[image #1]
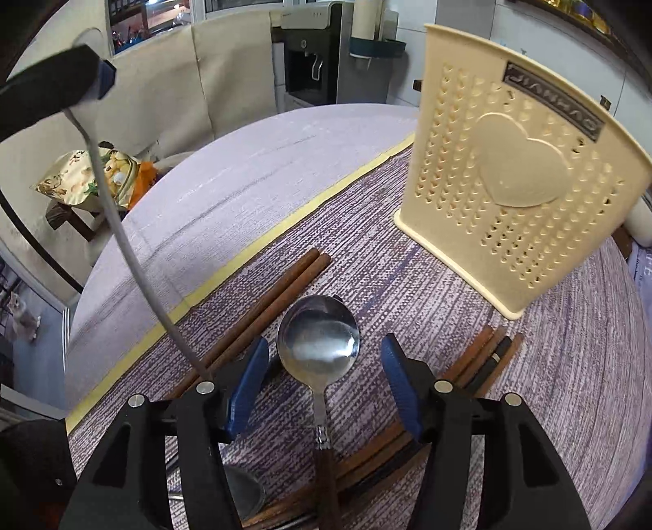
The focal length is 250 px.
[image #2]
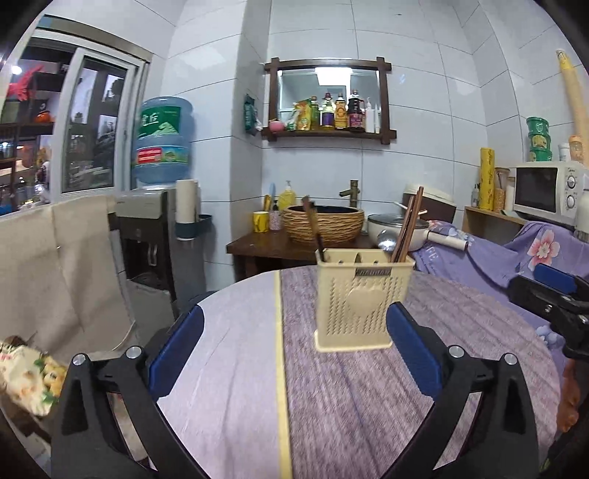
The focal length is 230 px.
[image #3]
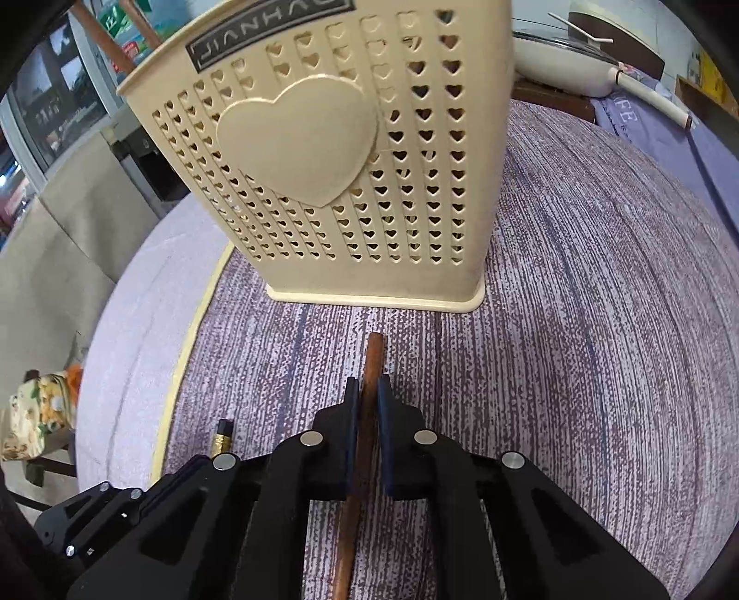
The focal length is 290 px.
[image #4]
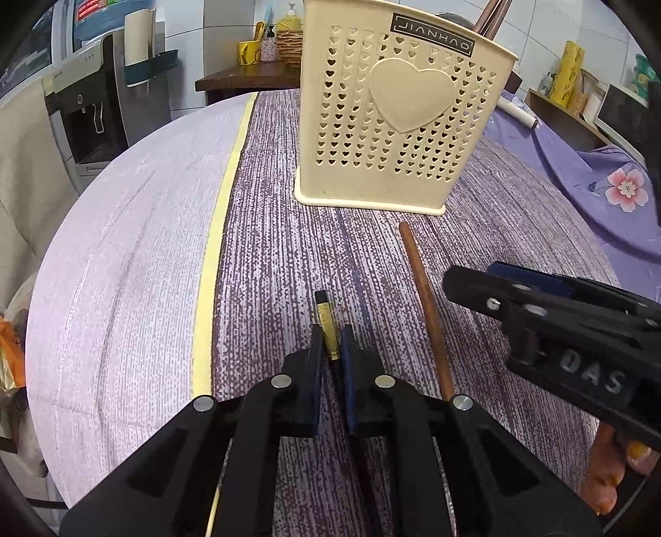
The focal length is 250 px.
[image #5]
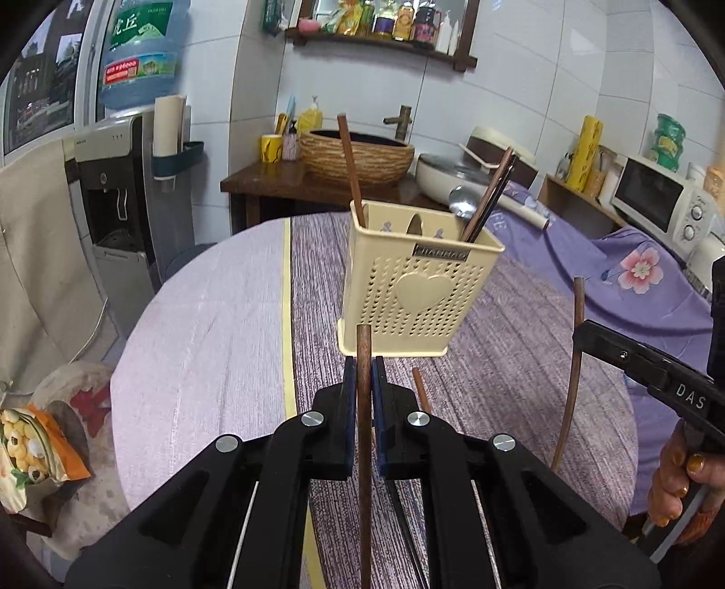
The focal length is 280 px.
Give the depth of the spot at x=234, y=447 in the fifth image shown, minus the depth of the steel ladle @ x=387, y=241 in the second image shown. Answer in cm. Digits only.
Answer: -29.9
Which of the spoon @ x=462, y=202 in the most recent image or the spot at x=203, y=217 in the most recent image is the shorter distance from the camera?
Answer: spoon @ x=462, y=202 in the most recent image
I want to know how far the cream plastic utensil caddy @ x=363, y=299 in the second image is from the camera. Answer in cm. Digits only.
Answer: 30.6
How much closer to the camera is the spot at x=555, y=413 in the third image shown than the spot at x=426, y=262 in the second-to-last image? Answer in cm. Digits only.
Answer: 6.7
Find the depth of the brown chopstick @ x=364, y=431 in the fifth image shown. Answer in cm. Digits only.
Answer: 11.4
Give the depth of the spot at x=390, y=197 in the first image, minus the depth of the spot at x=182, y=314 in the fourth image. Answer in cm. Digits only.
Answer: 8.8
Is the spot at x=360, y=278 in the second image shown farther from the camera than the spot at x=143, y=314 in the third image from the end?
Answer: Yes
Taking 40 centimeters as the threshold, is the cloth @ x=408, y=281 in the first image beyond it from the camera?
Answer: No
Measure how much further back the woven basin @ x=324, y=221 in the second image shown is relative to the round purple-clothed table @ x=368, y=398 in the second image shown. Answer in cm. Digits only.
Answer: 65.5
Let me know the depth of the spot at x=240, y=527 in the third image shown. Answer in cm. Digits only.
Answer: 5.4
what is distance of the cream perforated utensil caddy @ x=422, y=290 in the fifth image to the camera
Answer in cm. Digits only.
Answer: 25.6
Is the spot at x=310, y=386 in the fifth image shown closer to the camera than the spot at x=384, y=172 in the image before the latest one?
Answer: No
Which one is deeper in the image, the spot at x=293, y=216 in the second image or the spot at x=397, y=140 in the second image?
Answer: spot at x=397, y=140 in the second image
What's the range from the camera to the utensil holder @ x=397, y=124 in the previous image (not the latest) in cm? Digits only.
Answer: 14.1
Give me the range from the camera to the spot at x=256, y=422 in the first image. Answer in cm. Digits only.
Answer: 11.7
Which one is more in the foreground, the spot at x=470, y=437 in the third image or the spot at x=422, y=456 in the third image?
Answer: spot at x=422, y=456 in the third image
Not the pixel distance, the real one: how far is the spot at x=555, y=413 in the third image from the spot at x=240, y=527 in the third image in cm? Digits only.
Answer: 13.2
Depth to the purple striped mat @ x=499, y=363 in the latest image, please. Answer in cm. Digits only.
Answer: 33.1
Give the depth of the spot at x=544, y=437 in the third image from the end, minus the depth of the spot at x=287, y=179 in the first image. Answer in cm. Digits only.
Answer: -12.9
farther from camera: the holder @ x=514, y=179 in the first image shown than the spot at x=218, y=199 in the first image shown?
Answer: No
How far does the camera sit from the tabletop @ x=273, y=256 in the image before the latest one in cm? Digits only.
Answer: 15.9
